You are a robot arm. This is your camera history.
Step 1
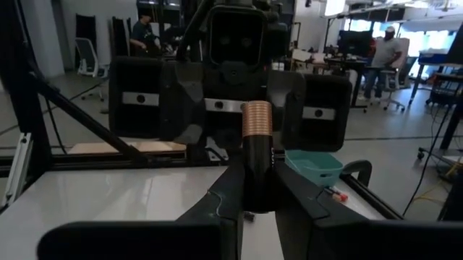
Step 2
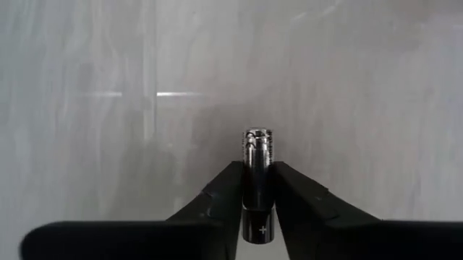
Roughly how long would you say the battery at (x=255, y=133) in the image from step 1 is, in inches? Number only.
2
